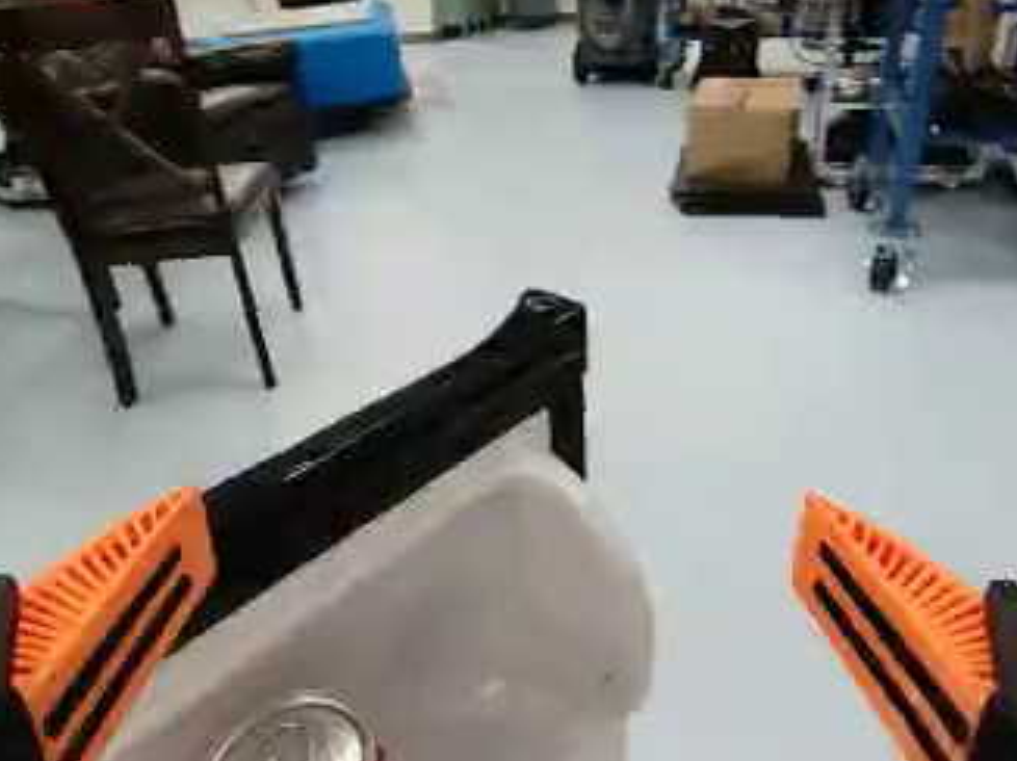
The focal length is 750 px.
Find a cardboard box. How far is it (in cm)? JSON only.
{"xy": [740, 123], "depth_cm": 270.8}
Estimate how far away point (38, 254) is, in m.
2.813
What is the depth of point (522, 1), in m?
6.923
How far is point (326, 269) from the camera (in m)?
2.493
